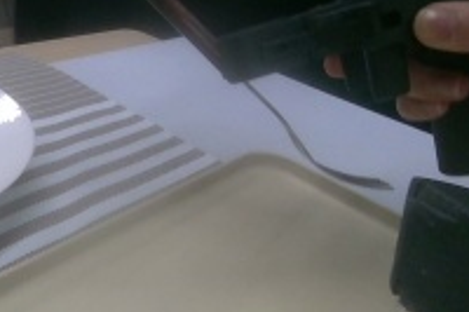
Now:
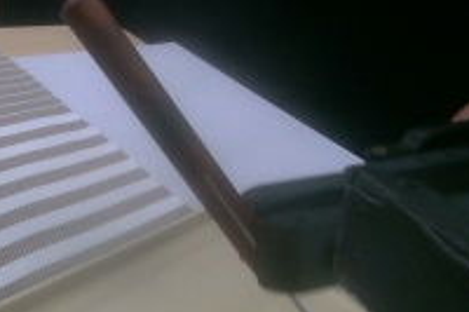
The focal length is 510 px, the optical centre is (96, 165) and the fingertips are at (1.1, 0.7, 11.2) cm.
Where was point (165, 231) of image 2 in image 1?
[201, 178]
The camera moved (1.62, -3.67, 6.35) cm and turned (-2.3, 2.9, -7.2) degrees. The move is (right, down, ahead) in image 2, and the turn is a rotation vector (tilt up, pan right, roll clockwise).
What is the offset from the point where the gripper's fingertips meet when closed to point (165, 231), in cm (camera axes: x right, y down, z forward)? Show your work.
Match in image 1: (201, 178)
Lens distortion: small
With the camera's turn undone = (201, 178) rotated by (2.3, -2.9, 7.2) degrees = (173, 169)
Parallax in y = 169 - 231 = -62 px
Pixels from centre = 169 - 165 = 4 px
Depth = (focal length * move down - pixels from centre * move ahead) / parallax = (510 * (-3.67) - 4 * 6.35) / (-62) = (-1871.7 - 25.4) / (-62) = -1897.1 / (-62) = 30.6 cm
Right of the camera = (x - centre x) * depth / focal length = (165 - 96) * 30.6 / 510 = 4.1 cm
Down from the camera = (y - centre y) * depth / focal length = (231 - 165) * 30.6 / 510 = 4.0 cm
Offset = (right, down, depth) - fingertips = (4.1, 4.0, 30.6) - (1.1, 0.7, 11.2) = (3.0, 3.3, 19.4) cm
Is that point where the fingertips would close? no
